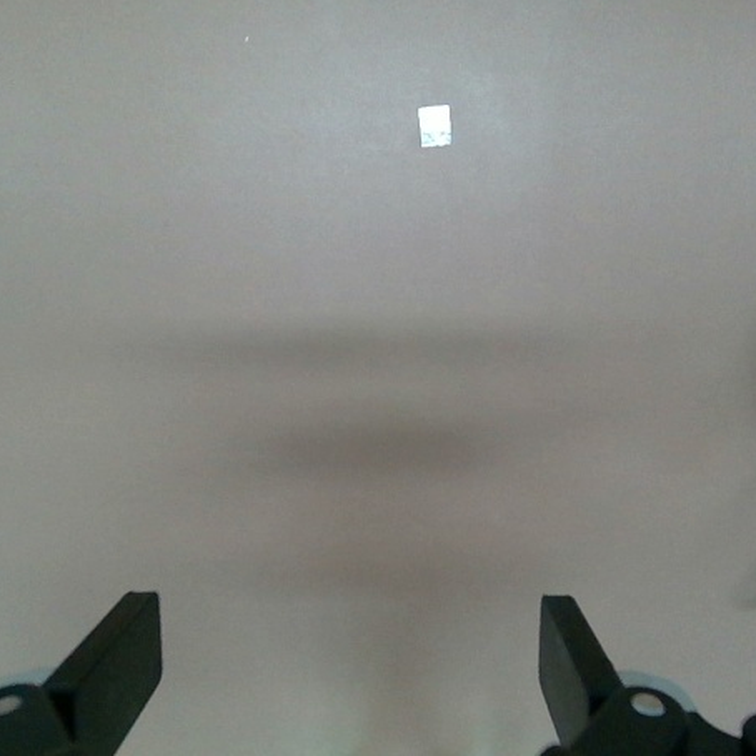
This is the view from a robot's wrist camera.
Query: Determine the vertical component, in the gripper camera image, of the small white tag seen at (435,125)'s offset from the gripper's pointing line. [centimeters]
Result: 22.1 cm up
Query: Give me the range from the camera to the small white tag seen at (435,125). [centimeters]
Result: approx. 51.5 cm
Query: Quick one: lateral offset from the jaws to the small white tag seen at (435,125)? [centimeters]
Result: 4.3 cm right
